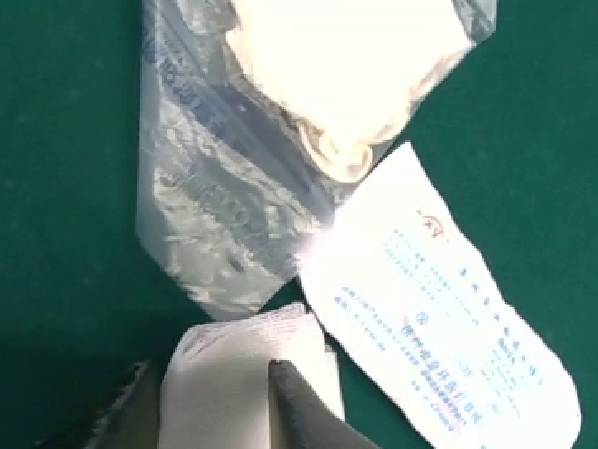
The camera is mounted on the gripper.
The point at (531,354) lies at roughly 20.3 cm from the camera.
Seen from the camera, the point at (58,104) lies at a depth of 14.2 cm.
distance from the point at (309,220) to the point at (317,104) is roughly 2.9 cm
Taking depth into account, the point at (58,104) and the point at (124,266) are 3.9 cm apart.
